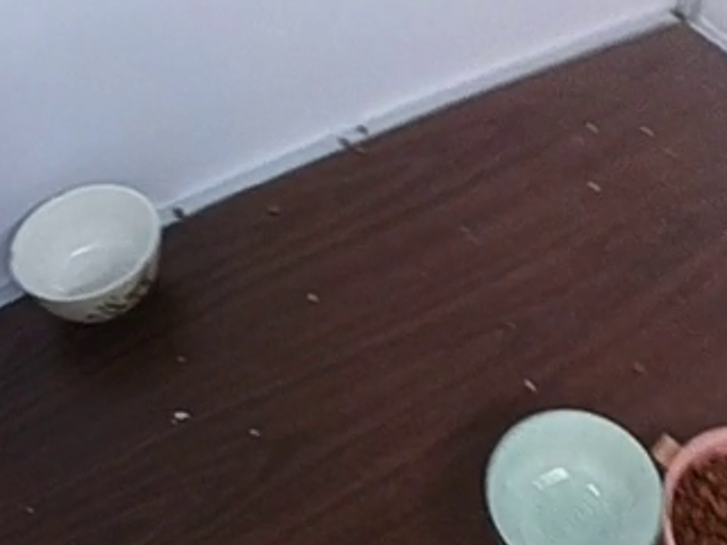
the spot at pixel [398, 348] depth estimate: 56 centimetres
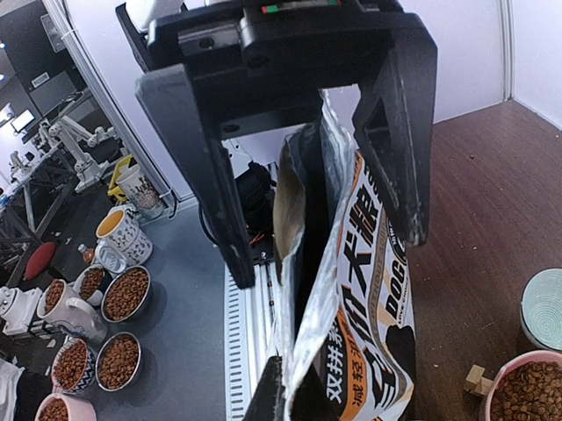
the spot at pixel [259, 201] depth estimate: 54 centimetres
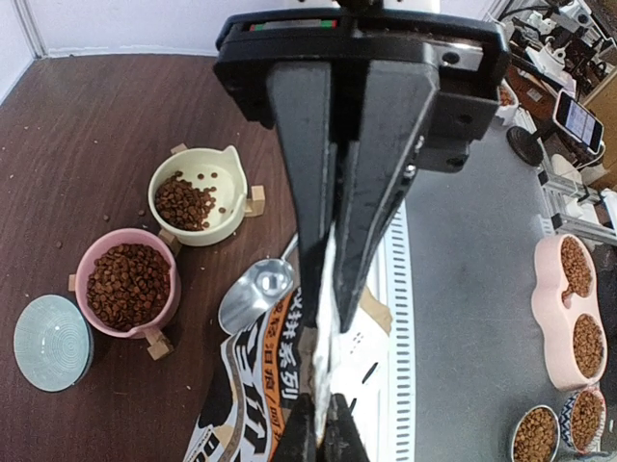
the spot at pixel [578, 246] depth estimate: 49 centimetres
